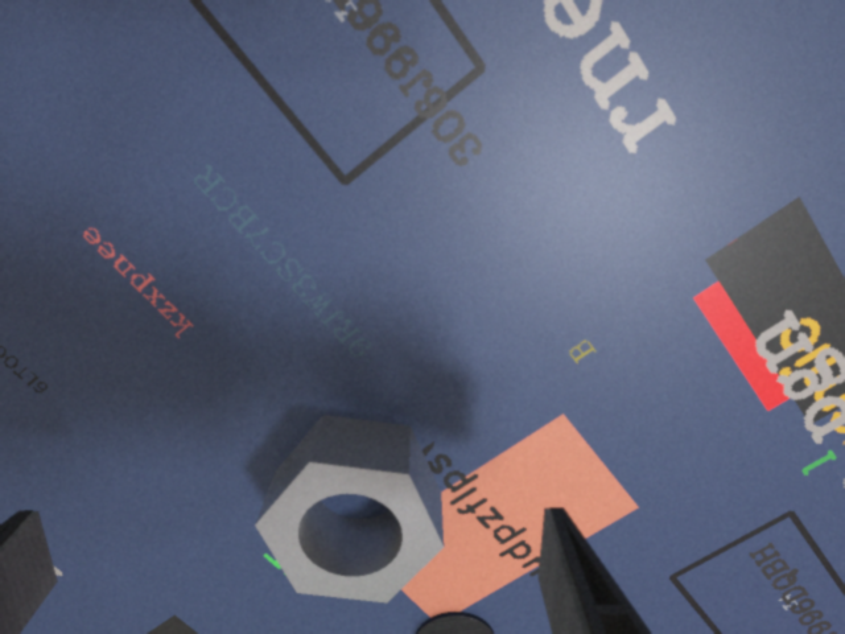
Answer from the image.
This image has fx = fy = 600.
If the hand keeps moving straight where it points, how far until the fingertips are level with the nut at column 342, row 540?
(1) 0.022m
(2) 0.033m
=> 2
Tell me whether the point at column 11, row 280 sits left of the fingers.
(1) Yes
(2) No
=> 1
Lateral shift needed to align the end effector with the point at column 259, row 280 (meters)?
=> 0.013m left.
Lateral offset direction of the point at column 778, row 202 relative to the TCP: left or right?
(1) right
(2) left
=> 1
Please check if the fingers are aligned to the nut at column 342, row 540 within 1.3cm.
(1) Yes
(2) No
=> 2
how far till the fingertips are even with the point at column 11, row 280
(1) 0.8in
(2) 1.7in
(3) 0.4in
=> 2
